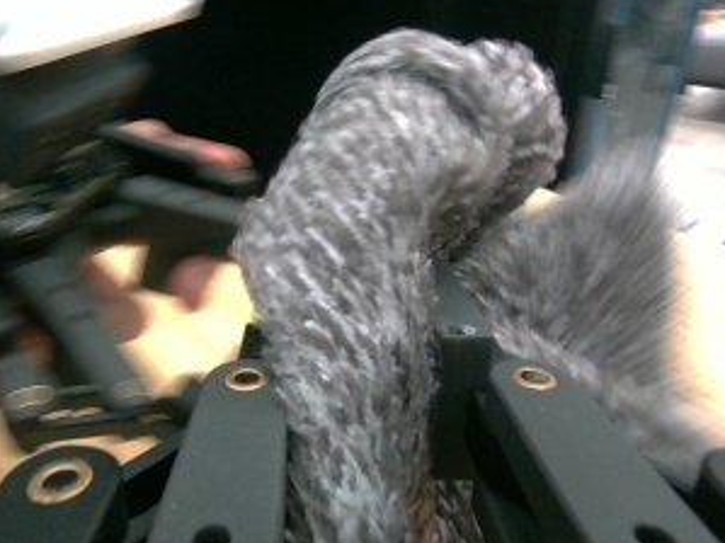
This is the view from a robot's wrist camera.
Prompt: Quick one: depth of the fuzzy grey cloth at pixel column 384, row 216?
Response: 79 mm

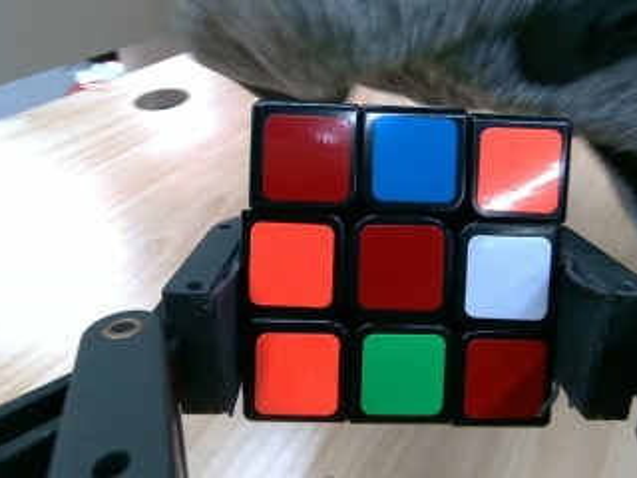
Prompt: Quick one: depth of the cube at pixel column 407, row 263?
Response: 81 mm

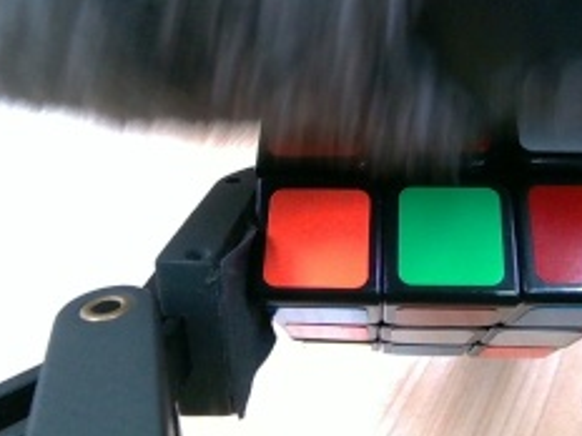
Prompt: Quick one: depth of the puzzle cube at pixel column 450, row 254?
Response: 82 mm

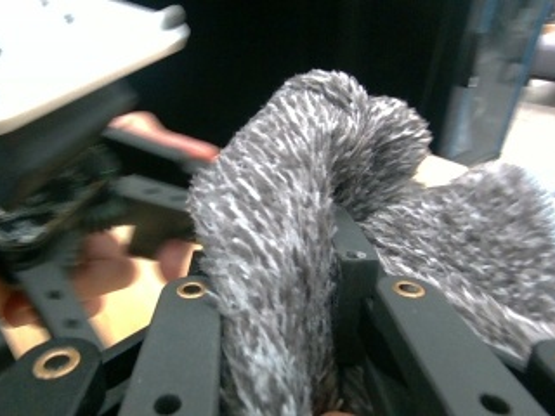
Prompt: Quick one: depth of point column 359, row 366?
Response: 82 mm

